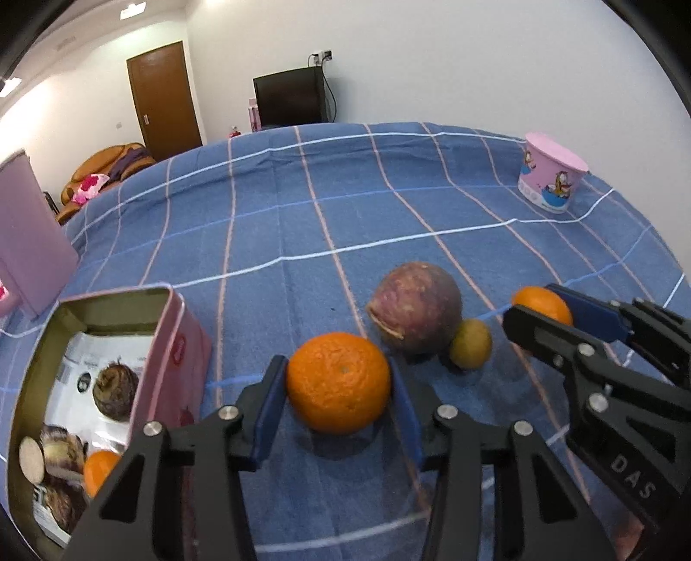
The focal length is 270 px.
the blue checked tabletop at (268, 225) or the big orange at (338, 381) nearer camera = big orange
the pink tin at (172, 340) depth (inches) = 4.3
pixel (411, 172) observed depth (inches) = 11.5
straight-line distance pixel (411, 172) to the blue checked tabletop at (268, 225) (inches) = 7.4
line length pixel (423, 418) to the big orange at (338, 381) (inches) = 1.4
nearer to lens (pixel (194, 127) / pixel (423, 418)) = pixel (423, 418)
